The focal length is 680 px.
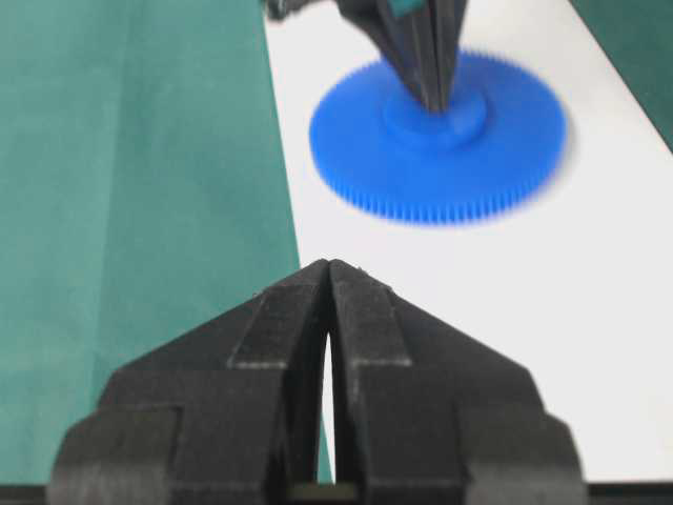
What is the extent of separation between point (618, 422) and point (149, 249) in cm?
28.4

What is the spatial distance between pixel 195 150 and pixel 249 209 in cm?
7.4

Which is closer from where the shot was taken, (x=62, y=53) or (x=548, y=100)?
(x=548, y=100)

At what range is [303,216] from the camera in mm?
404

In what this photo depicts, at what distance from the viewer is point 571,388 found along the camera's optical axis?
0.31m

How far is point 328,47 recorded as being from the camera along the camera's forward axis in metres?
0.50

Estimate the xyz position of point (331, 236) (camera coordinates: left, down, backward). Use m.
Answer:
(0.000, -0.015, -0.389)

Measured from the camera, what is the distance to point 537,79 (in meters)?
0.43

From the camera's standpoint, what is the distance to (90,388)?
380 millimetres

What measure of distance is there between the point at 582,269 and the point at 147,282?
249mm

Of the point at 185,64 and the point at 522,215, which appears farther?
the point at 185,64

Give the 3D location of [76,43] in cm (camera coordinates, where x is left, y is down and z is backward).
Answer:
(21.6, -18.5, -57.7)

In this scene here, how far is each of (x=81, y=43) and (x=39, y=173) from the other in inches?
5.85

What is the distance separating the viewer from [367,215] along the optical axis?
0.40 metres

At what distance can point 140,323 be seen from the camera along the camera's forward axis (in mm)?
398

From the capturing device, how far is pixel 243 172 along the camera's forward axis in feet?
1.47

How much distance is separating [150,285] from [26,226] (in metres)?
0.11

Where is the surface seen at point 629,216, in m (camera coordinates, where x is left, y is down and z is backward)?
(-0.158, -0.025, -0.364)

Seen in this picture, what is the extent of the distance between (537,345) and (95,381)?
23.9cm

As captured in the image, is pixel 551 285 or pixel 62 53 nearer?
pixel 551 285

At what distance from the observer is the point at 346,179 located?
40.5cm
